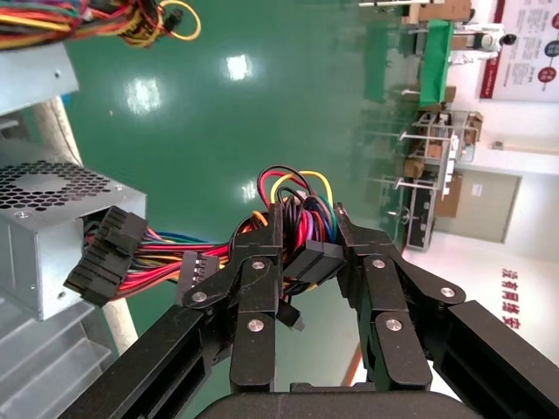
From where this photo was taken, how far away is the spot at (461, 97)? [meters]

Its depth is about 8.343 m.

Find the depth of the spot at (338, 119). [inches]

Looks like 154.8 in.

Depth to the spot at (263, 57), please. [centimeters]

I'd say 246.4 cm.

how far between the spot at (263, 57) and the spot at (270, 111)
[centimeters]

Somewhere around 36.5 cm.

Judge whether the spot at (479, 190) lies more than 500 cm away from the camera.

yes

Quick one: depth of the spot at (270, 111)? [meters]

It's about 2.674 m away.

